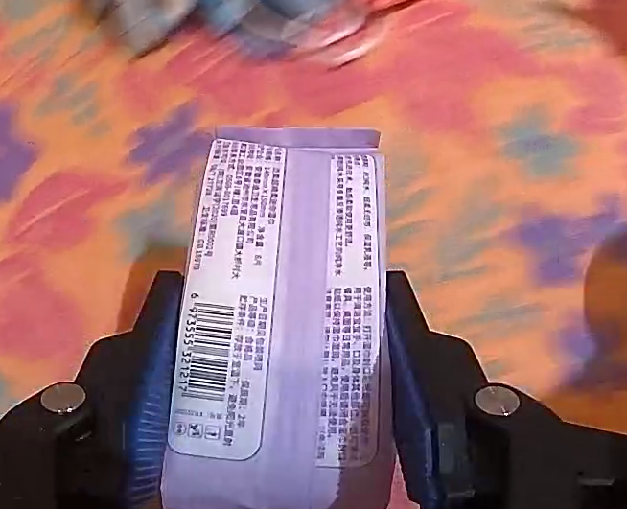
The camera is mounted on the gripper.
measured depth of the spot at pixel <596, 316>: 17.0 cm
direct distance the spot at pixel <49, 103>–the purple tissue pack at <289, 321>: 15.6 cm
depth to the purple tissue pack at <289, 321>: 10.6 cm
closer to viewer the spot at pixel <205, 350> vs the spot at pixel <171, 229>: the spot at pixel <205, 350>
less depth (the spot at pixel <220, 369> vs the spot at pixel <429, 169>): the spot at pixel <220, 369>
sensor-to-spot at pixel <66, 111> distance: 20.6 cm
